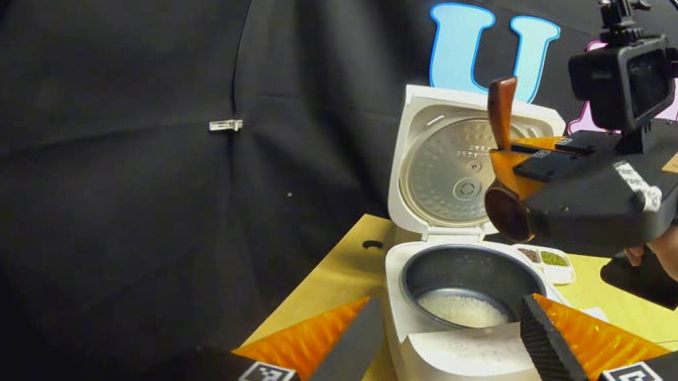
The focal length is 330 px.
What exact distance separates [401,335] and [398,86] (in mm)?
655

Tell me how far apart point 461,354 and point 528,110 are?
1.149 ft

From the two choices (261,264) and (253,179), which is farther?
(261,264)

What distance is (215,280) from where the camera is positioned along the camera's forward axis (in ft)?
3.128

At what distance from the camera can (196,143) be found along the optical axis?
804mm

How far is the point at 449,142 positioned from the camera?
0.404 m

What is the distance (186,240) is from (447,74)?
864 mm

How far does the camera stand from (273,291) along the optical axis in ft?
3.671

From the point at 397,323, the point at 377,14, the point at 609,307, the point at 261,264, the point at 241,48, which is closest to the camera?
the point at 397,323

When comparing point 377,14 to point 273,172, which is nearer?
point 377,14

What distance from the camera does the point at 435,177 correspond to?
445mm

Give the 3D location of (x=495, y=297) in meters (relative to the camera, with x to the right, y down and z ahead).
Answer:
(0.244, 0.213, 0.466)

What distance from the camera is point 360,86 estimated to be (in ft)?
2.590

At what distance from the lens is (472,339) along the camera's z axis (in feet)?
0.863

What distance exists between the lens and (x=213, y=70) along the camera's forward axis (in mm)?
769

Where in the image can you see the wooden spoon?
[503,119]

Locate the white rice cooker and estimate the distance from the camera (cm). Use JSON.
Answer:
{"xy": [456, 371], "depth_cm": 22.7}

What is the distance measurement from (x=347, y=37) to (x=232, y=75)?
13.47 inches

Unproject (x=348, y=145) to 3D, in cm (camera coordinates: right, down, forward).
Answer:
(2.4, -13.6, 86.5)
